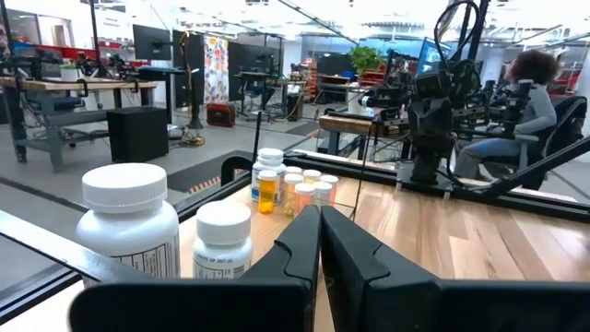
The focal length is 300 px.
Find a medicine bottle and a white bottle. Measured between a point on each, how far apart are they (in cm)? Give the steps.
Medicine bottle: at (222, 245), depth: about 25.0 cm
White bottle: at (127, 226), depth: about 21.0 cm
Difference in the image plane: about 6.2 cm
Depth difference = 25.0 - 21.0 = 4.0 cm
Straight-line distance = sqrt(difference in the image plane^2 + depth difference^2) = sqrt(6.2^2 + 4.0^2) = 7.4 cm
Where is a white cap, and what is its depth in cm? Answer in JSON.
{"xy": [123, 187], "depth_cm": 20.0}
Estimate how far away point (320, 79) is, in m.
5.04
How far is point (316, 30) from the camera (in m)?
4.86
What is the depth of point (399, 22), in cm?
447.2
